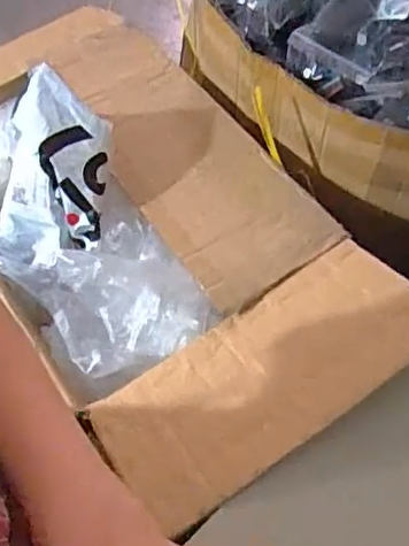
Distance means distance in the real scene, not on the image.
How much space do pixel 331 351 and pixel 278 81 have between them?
0.320 metres

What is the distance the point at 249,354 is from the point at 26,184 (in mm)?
331

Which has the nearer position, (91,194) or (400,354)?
(400,354)

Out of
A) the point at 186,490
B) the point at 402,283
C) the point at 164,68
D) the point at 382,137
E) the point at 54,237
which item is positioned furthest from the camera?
the point at 164,68

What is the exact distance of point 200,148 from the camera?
79.3 centimetres

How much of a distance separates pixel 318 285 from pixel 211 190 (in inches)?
7.15

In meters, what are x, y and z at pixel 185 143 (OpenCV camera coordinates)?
(-0.023, -0.160, 0.801)

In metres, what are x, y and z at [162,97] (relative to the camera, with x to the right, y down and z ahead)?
(-0.054, -0.227, 0.842)

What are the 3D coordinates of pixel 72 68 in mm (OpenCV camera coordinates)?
(-183, -284, 905)

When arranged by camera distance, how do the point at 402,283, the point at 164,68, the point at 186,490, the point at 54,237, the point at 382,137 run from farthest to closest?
the point at 164,68 > the point at 54,237 > the point at 382,137 > the point at 402,283 > the point at 186,490

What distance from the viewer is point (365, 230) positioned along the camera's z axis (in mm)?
830

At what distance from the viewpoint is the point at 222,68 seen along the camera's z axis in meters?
0.869

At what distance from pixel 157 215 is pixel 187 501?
1.067 ft

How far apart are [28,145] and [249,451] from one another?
0.414 metres

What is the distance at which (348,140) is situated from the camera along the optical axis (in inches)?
29.08

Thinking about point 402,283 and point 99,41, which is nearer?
point 402,283

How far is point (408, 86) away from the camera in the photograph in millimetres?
718

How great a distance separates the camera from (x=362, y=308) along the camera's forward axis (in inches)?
24.62

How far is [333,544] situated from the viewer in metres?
0.567

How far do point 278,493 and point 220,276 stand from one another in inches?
9.34

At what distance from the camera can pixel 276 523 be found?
1.796 ft

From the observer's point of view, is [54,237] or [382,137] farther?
[54,237]

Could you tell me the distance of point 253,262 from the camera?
688 mm
